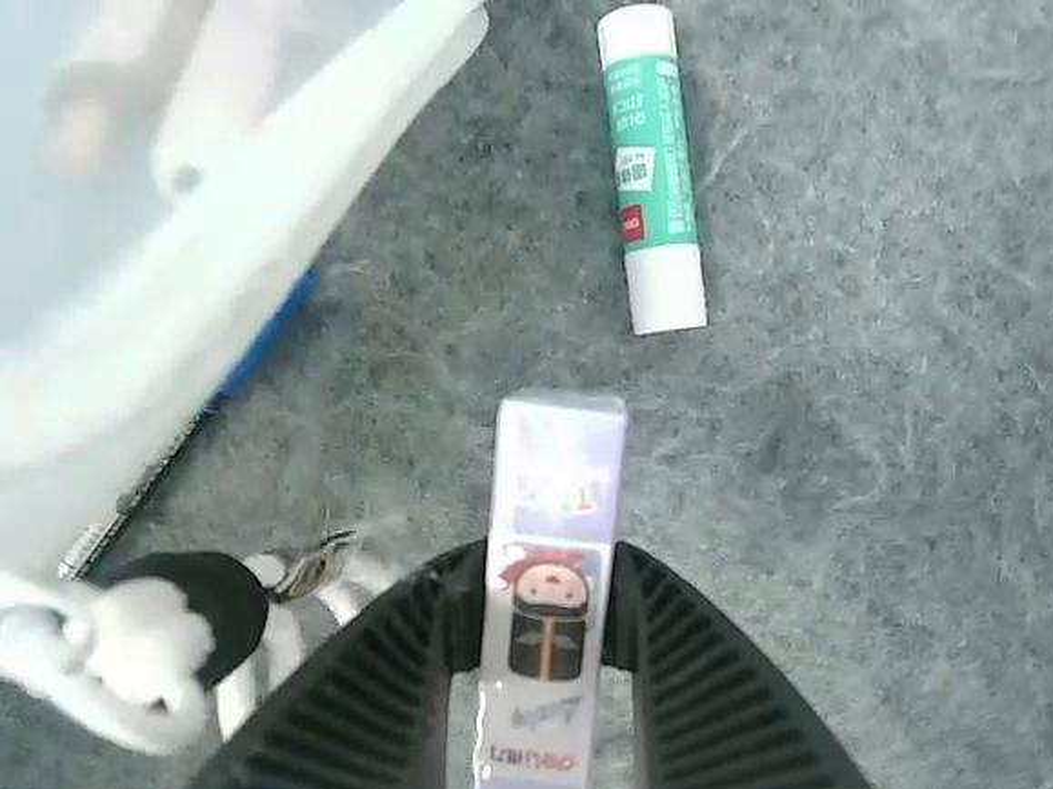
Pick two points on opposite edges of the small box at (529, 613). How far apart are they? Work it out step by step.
Physical size ~ 1.7 cm
Edge pixels: (484, 609), (602, 620)
Size in pixels = sqrt((602 - 484)**2 + (620 - 609)**2) = 119 px
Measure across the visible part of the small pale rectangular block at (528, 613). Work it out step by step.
Physical size ~ 1.7 cm
Edge pixels: (484, 609), (602, 620)
Size in pixels = sqrt((602 - 484)**2 + (620 - 609)**2) = 119 px
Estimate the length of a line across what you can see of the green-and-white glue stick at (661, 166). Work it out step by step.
Physical size ~ 2.0 cm
Edge pixels: (614, 173), (688, 163)
Size in pixels = sqrt((688 - 614)**2 + (173 - 163)**2) = 75 px
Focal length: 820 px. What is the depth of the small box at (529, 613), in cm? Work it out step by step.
Distance = focal length * physical size / size in pixels = 820 * 1.7 / 119 = 11.7 cm
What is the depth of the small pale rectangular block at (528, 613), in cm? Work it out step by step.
Distance = focal length * physical size / size in pixels = 820 * 1.7 / 119 = 11.7 cm
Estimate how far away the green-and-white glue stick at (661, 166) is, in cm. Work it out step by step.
Distance = focal length * physical size / size in pixels = 820 * 2.0 / 75 = 21.9 cm
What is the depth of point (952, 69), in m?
0.230
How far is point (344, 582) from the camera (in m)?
0.226
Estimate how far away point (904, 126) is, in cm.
23.1
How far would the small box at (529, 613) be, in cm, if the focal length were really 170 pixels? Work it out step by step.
Distance = focal length * physical size / size in pixels = 170 * 1.7 / 119 = 2.4 cm
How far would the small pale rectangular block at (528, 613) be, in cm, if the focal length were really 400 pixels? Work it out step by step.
Distance = focal length * physical size / size in pixels = 400 * 1.7 / 119 = 5.7 cm
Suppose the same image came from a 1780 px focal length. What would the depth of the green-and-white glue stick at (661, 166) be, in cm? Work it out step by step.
Distance = focal length * physical size / size in pixels = 1780 * 2.0 / 75 = 47.5 cm
